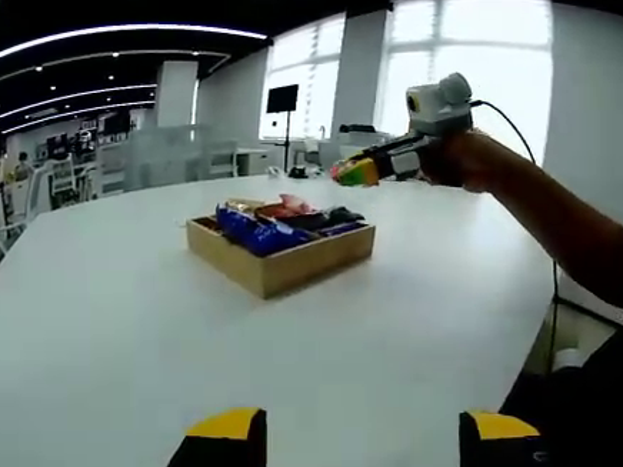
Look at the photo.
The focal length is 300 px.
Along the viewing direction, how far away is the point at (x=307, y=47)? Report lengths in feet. approximately 11.9 ft
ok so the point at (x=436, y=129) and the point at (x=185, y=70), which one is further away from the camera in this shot the point at (x=185, y=70)
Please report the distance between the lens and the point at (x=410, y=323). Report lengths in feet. approximately 0.9 ft
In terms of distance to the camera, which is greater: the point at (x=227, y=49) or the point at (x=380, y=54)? the point at (x=227, y=49)
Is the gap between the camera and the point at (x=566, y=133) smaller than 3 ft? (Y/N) N
